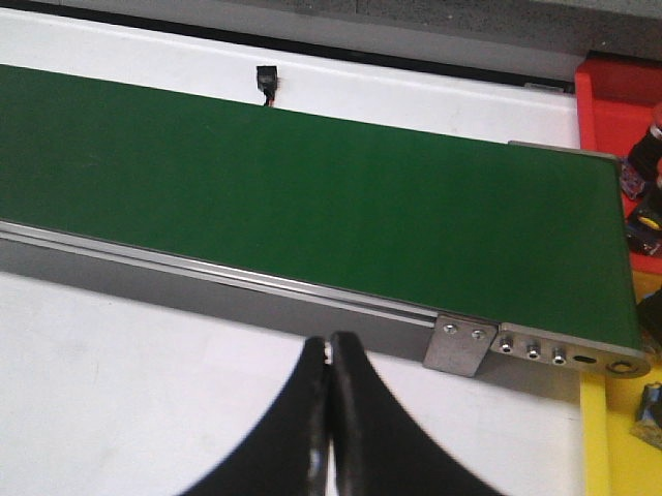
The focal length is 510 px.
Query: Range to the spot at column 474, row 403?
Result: 32.6 cm
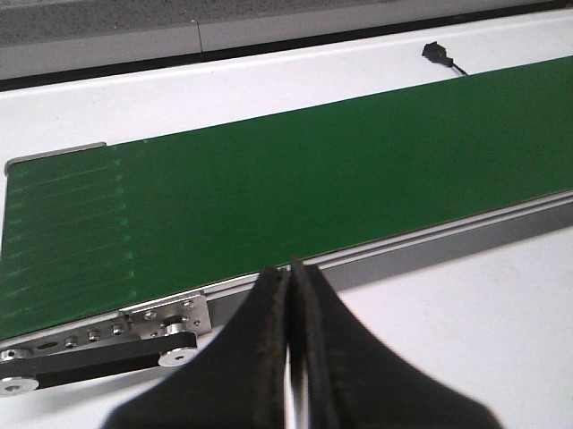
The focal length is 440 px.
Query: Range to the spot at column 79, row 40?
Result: 49.0 cm
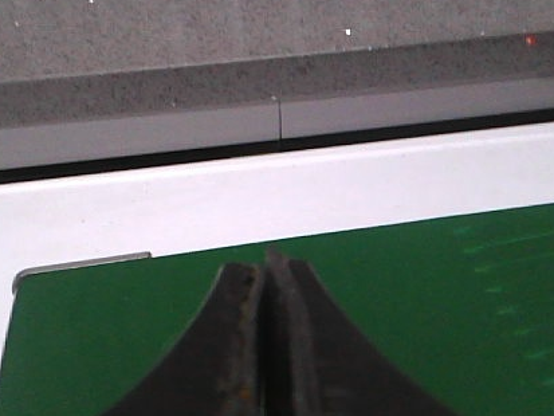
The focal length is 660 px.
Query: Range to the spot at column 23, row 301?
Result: 36.7 cm
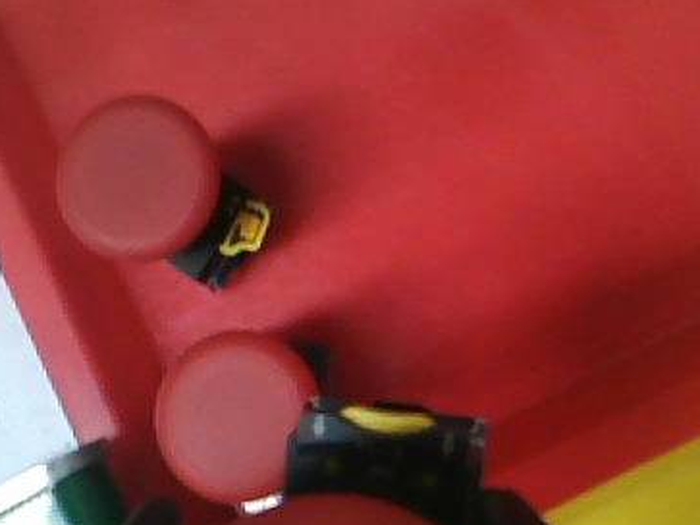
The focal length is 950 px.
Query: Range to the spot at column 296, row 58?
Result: 30.2 cm
